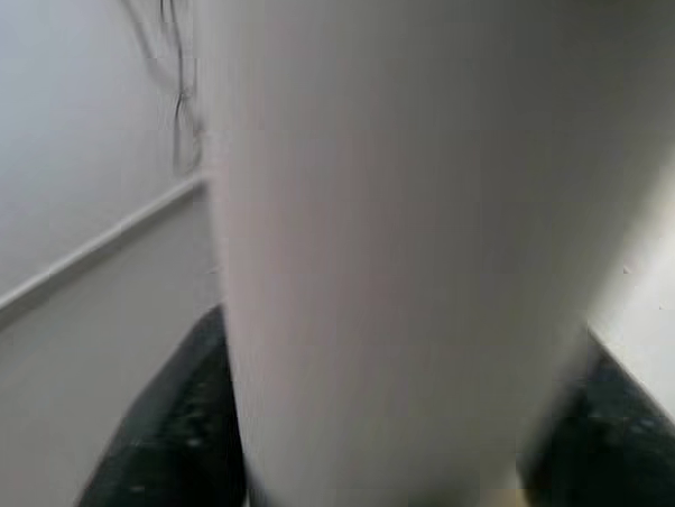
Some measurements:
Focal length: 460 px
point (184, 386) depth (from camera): 2.5 inches.
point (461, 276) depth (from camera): 2.0 inches.
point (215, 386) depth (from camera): 2.5 inches.
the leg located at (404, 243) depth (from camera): 2.0 inches.
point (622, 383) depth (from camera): 2.6 inches.
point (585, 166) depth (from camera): 1.8 inches.
